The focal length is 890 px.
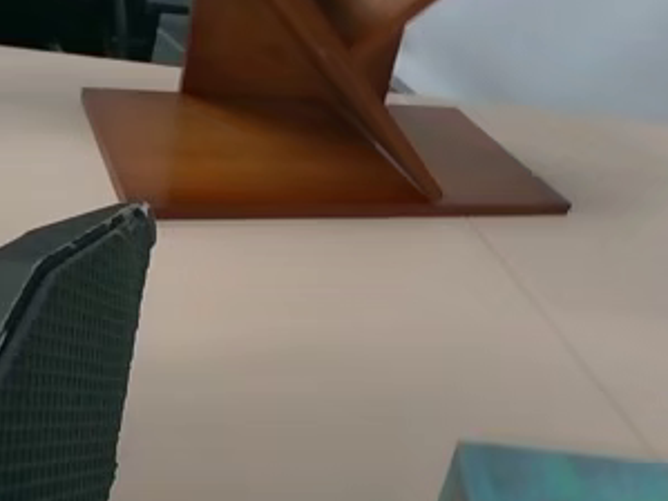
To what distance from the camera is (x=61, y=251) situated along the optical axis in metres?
0.083

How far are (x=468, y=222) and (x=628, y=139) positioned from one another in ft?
0.938

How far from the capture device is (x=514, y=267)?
1.689 feet

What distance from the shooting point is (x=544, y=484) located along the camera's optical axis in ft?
1.026

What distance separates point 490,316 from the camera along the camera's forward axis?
464mm

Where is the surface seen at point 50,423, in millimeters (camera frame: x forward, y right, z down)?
(76, -24, 14)

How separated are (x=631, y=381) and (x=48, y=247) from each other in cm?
39.8

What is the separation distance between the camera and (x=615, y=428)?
40.0 cm

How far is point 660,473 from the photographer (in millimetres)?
325

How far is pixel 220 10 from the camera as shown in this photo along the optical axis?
1.996 feet

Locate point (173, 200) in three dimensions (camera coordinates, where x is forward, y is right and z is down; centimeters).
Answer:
(49.5, -9.0, -2.9)

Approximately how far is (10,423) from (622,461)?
296mm

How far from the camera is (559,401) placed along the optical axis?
412 mm

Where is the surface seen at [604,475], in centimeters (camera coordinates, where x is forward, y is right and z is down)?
(32.0, 9.7, 8.0)

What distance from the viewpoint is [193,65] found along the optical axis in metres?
0.629
